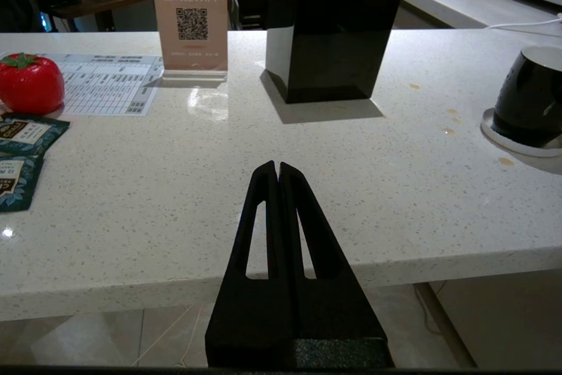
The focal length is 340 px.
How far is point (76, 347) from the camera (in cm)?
106.9
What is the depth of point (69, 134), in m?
0.416
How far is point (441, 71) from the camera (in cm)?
59.8
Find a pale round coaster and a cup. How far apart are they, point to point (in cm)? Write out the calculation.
Pale round coaster: at (561, 145), depth ≈ 41.2 cm
Cup: at (537, 107), depth ≈ 38.0 cm
Offset in the image plane ≈ 6.9 cm
Depth offset = 41.2 - 38.0 = 3.2 cm
Distance = √(offset in the image plane² + depth offset²) = √(6.9² + 3.2²) = 7.6 cm
